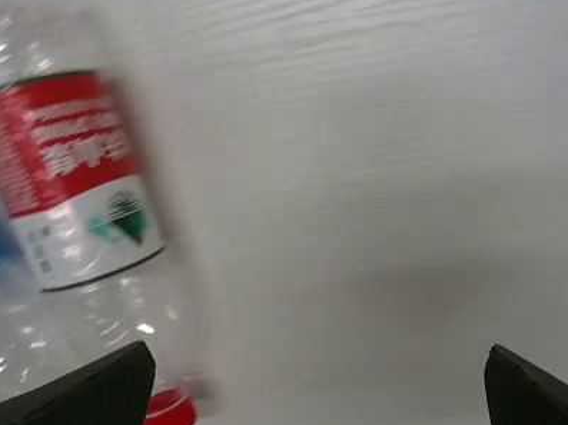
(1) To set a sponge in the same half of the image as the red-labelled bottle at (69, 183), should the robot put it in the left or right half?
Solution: left
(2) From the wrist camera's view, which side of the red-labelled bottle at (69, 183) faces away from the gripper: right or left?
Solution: left
